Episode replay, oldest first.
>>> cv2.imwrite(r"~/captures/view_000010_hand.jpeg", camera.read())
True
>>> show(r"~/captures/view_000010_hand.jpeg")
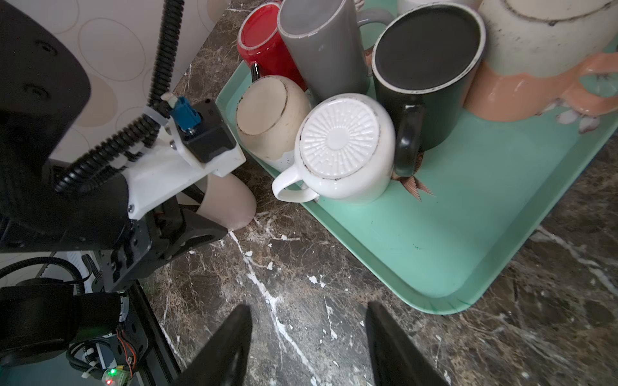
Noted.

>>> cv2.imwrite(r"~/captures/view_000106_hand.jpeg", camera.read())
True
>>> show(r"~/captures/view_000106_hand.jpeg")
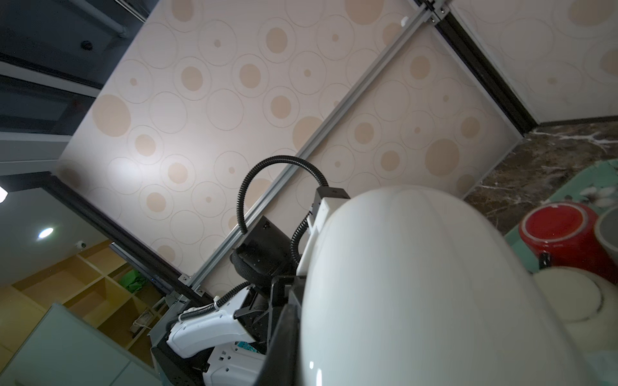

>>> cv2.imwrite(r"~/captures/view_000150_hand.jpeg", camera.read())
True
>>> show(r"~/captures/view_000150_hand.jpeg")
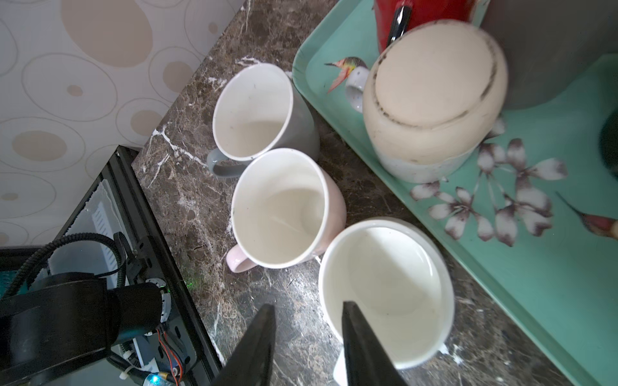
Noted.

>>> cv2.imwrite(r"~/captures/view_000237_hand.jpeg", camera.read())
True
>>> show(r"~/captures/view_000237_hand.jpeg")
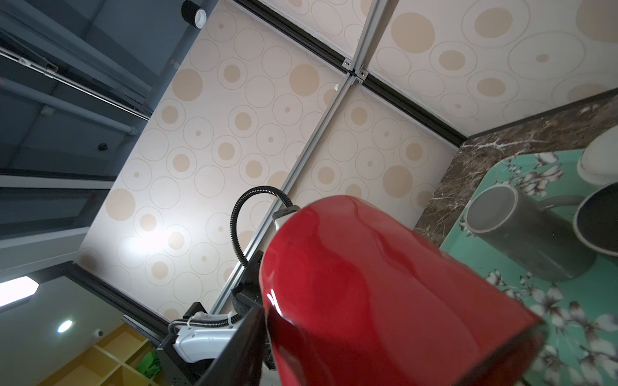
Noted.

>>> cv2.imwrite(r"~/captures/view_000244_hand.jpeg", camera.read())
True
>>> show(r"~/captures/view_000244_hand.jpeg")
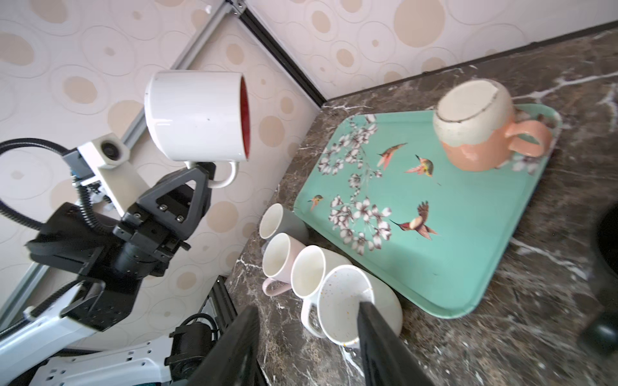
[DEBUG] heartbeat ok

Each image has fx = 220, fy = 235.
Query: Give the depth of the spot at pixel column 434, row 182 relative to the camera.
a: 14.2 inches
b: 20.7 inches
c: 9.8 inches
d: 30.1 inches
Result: a
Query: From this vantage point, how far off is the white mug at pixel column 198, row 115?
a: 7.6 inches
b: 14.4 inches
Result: a
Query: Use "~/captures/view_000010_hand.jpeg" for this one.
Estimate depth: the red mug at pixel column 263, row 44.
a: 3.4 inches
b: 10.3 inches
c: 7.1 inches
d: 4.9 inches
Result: b
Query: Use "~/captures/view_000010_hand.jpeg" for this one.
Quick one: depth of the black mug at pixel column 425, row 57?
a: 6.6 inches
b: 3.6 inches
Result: a
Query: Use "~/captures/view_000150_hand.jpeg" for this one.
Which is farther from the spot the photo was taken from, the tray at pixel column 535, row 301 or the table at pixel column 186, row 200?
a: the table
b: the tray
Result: a
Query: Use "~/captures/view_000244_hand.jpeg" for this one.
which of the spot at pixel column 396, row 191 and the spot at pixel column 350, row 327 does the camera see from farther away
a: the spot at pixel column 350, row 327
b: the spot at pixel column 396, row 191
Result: b
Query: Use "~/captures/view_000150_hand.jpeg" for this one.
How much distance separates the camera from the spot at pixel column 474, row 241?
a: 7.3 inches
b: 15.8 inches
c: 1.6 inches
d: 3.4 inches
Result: a
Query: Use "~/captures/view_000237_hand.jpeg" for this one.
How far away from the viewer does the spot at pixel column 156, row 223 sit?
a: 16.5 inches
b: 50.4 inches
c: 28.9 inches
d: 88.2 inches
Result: c
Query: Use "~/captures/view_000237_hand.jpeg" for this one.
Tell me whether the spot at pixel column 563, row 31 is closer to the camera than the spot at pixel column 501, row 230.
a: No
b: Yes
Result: a
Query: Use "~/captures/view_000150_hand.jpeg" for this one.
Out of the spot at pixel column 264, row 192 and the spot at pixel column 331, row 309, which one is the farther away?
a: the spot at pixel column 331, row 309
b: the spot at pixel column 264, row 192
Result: b
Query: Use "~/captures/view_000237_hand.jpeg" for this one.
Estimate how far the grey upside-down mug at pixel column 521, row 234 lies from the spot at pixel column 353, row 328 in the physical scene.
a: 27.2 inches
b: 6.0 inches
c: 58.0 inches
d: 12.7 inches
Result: d
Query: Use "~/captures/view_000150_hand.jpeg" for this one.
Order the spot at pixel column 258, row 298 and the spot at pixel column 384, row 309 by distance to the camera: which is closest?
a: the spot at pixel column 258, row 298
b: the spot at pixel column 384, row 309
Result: b
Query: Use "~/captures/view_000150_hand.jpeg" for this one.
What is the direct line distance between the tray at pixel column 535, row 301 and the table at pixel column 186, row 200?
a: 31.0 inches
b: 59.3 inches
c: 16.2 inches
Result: c
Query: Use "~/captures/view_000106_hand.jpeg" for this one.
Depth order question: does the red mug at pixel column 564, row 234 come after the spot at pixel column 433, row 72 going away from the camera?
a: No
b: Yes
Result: a
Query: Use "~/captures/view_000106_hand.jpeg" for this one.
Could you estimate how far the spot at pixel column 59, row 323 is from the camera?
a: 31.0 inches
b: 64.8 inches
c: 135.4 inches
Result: b
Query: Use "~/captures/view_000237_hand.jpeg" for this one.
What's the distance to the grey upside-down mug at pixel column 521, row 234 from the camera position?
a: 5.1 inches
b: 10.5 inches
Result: b
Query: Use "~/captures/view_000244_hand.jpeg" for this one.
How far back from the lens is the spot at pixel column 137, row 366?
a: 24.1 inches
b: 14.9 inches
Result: b
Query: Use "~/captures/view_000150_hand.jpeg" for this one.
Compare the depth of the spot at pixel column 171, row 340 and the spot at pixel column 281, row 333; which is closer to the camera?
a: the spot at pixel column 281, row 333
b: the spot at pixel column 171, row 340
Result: a
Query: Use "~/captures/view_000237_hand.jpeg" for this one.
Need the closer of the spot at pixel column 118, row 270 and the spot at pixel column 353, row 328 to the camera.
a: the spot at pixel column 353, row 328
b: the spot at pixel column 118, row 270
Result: a
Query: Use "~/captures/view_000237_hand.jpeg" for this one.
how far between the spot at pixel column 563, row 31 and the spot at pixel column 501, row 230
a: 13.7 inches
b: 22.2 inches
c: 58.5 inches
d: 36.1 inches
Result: a
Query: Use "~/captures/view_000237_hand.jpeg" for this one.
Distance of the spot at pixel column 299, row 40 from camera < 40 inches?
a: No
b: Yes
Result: b
